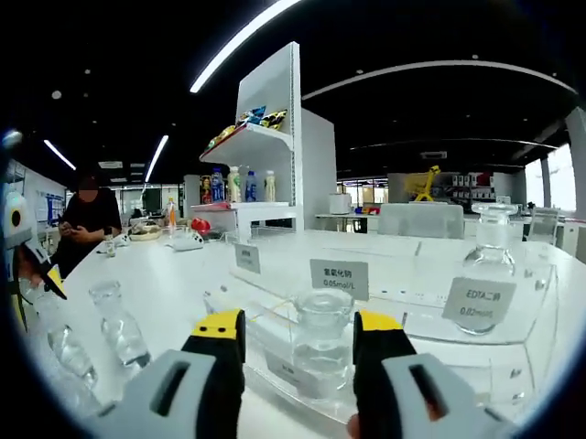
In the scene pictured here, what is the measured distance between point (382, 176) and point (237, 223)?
5023 millimetres

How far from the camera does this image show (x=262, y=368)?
5.41 inches

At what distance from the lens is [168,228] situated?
973 mm

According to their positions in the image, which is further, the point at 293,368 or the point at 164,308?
the point at 164,308

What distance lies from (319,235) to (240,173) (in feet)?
2.415

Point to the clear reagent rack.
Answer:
(431, 351)

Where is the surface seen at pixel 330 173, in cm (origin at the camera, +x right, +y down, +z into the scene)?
(55.5, -85.3, 337.7)

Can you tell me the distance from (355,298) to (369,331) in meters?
0.050

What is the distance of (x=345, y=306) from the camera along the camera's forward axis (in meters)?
0.116

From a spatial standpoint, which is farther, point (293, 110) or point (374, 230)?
point (374, 230)

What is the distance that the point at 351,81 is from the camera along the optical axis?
2.190m

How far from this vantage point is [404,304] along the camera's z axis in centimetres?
11.0

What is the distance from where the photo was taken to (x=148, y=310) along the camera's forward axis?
215 millimetres

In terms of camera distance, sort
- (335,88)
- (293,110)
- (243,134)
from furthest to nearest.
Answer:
(335,88)
(293,110)
(243,134)

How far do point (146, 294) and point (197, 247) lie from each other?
417 mm

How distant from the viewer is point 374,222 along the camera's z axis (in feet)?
6.968

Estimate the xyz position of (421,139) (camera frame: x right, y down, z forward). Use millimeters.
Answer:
(2987, -2000, 3761)

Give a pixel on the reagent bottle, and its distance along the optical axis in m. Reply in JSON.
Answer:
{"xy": [321, 343], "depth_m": 0.111}

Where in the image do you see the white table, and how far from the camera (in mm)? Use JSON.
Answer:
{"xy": [175, 283], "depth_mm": 336}

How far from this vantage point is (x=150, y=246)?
682mm
